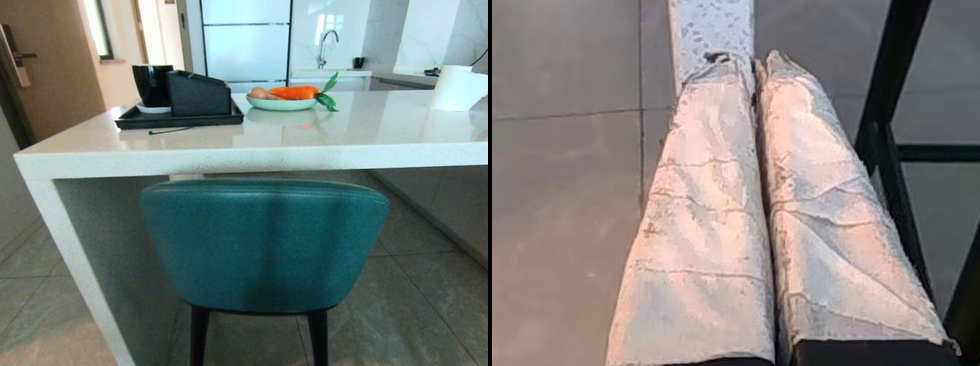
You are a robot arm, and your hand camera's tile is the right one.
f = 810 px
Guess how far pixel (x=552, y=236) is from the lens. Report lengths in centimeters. 99.2 centimeters
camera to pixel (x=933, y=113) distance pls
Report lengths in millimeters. 1163 millimeters
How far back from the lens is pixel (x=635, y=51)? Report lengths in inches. 50.1 inches
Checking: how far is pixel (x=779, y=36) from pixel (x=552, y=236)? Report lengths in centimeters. 52.8 centimeters
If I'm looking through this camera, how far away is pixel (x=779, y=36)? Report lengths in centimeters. 130.4 centimeters
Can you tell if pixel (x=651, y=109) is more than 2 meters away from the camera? no
